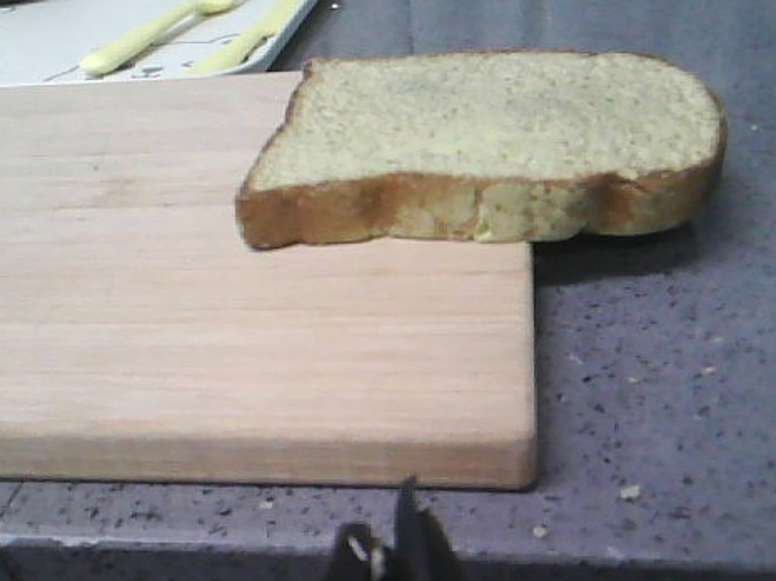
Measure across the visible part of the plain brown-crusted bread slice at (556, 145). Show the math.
True size: about 13.8 cm
Opposite edges: (259, 154), (723, 140)
Size in the image = sqrt((723 - 259)^2 + (154 - 140)^2) = 464 px
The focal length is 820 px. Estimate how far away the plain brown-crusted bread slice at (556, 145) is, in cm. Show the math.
Distance from the camera = focal length * true size / size in the image = 820 * 13.8 / 464 = 24.4 cm
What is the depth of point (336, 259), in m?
0.24
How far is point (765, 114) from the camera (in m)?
0.32
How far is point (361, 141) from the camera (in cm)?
25.9
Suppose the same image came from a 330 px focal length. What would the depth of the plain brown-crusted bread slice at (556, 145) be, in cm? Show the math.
Distance from the camera = focal length * true size / size in the image = 330 * 13.8 / 464 = 9.8 cm
